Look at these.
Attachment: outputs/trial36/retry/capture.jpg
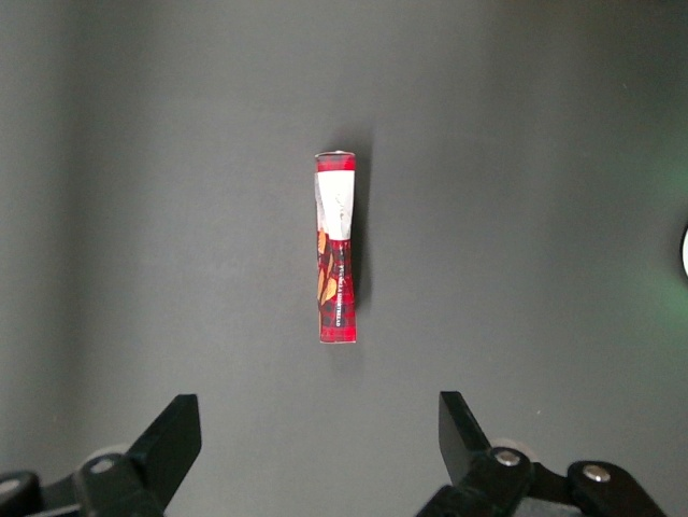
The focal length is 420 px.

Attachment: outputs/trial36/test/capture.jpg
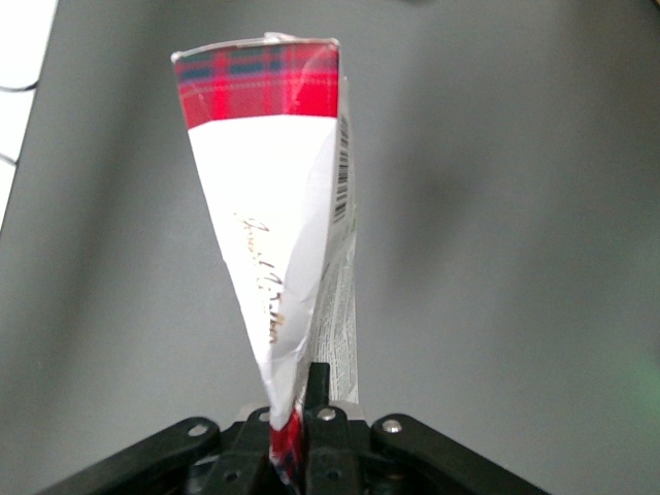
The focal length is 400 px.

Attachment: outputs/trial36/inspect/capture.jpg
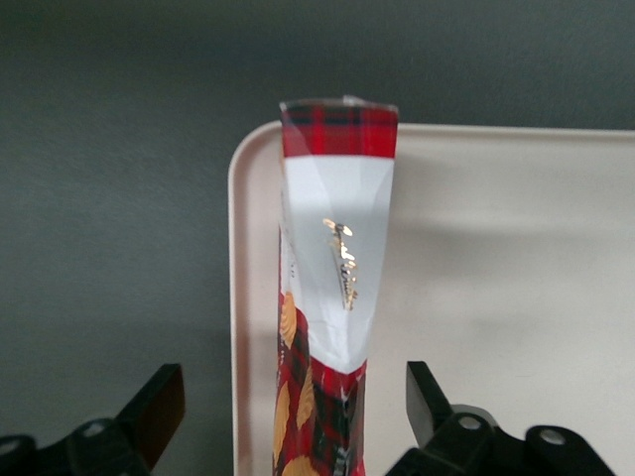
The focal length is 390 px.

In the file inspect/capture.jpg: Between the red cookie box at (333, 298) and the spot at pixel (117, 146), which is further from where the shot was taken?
spot at pixel (117, 146)
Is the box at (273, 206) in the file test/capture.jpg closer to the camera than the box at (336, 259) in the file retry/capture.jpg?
Yep
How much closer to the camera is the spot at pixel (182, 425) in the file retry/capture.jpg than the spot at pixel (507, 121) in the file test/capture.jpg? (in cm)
38.0
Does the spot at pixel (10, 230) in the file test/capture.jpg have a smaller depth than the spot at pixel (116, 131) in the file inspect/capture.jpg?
Nope
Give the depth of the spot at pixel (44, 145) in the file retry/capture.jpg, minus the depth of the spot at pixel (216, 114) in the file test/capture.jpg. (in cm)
41.9
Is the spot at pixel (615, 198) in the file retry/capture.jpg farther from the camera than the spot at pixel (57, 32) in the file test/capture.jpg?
Yep
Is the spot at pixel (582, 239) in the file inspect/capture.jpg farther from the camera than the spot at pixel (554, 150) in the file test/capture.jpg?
Nope
